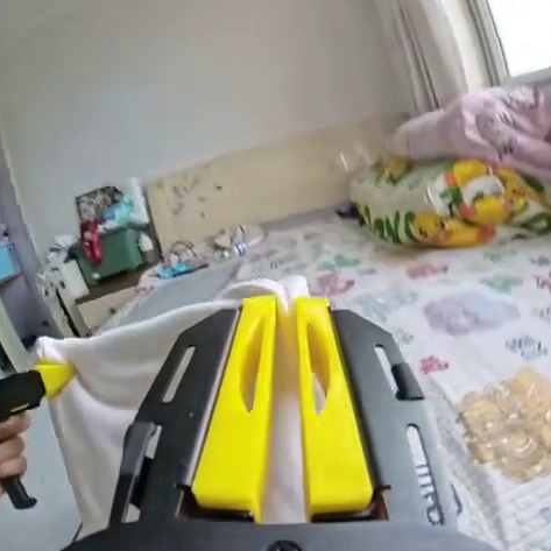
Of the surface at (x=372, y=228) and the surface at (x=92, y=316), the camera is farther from the surface at (x=92, y=316).
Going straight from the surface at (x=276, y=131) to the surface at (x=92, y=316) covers 1.87m.
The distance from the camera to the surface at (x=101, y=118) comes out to 2.27m.
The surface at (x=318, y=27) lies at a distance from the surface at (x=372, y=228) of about 1.78m.
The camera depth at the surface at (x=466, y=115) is 0.95m.
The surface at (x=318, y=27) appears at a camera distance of 2.12m.
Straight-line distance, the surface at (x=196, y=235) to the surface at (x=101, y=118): 1.24m.
